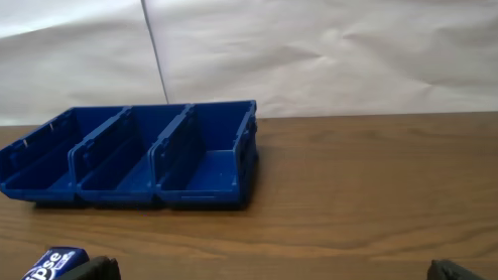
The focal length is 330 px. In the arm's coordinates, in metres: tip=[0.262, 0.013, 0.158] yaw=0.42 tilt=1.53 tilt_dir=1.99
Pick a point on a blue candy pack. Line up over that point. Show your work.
Blue candy pack: at (41, 273)
Where the gripper would land: below the image
Gap right in the image ≈ -0.226 m
Gap up in the image ≈ 0.127 m
Image right, in the arm's axes = (cos(yaw), sin(yaw)) = (cos(0.42), sin(0.42)) = (0.913, 0.408)
Image up, in the arm's axes = (-sin(yaw), cos(yaw)) = (-0.408, 0.913)
Move = gap right · image right + gap up · image up = -0.226 · (0.913, 0.408) + 0.127 · (-0.408, 0.913) = (-0.258, 0.024) m
Target = tip + move = (0.262, 0.013) + (-0.258, 0.024) = (0.004, 0.037) m
Distance to move = √((-0.258)² + 0.024²) = 0.259 m
Lined up to begin with (within 0.02 m)? 0.259 ≥ 0.02, so no
